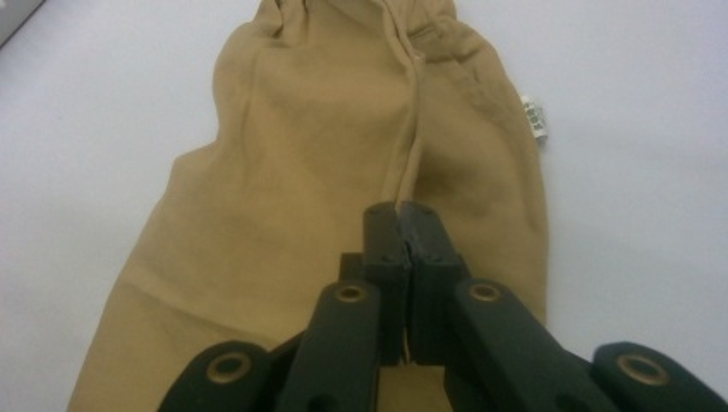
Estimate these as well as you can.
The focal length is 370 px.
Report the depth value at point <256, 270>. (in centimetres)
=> 18.9 centimetres
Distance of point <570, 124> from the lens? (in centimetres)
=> 20.2 centimetres
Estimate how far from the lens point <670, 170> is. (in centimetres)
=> 18.2 centimetres
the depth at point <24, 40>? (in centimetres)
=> 31.7 centimetres
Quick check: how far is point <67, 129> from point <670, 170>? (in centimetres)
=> 37.3 centimetres
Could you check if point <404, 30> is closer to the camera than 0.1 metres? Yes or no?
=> No
